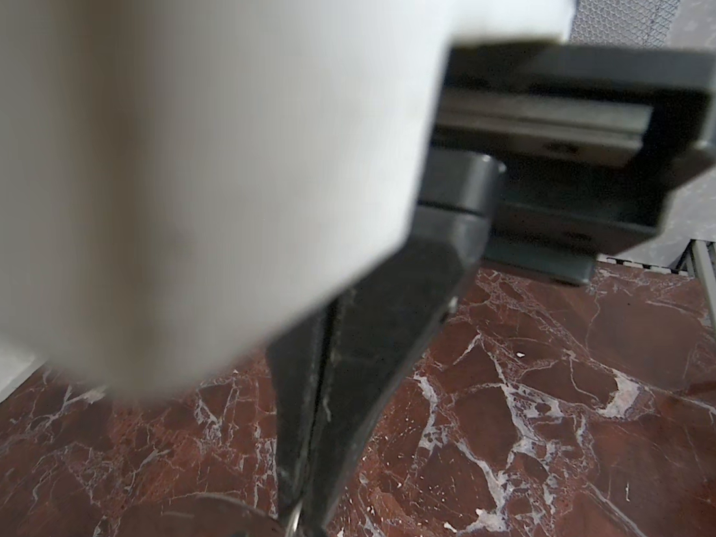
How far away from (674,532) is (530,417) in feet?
0.405

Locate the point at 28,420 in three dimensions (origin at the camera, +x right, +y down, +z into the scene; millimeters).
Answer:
(-370, 160, 424)

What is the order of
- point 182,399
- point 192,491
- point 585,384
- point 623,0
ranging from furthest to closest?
point 623,0, point 585,384, point 182,399, point 192,491

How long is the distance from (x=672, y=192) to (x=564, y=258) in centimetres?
3.1

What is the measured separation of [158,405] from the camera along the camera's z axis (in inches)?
17.64

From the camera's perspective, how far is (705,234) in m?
0.669

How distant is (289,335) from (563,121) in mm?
60

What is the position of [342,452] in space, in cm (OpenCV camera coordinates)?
(-0.4, 3.7, 9.3)

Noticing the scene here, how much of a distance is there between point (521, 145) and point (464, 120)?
1.1cm

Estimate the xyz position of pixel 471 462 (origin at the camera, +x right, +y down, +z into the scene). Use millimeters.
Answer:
(100, 167, 416)

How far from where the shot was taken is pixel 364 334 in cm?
8.4

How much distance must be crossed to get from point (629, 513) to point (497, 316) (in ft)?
0.739

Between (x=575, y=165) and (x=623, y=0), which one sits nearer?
(x=575, y=165)

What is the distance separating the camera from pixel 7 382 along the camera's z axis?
47.9 cm

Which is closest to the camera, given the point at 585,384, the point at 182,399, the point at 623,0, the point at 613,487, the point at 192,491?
the point at 192,491

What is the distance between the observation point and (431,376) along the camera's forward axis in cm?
49.2

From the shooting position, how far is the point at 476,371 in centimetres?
49.9

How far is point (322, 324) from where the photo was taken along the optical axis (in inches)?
3.45

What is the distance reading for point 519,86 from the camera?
0.265 ft

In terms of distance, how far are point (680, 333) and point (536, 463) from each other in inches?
9.65

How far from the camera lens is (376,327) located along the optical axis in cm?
8.3

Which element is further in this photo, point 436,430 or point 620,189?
point 436,430

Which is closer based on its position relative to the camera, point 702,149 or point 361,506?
point 702,149
